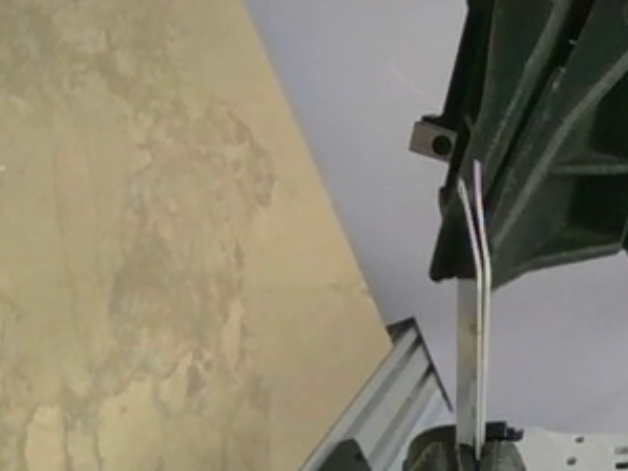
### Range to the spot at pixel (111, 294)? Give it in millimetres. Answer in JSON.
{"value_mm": 523}

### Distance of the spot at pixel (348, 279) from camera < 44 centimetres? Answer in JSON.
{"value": false}

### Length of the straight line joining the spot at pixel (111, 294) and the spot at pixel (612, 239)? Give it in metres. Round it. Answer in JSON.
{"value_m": 0.35}

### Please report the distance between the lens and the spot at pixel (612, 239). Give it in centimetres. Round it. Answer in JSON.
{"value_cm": 23}

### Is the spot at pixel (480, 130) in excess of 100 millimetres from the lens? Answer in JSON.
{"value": true}

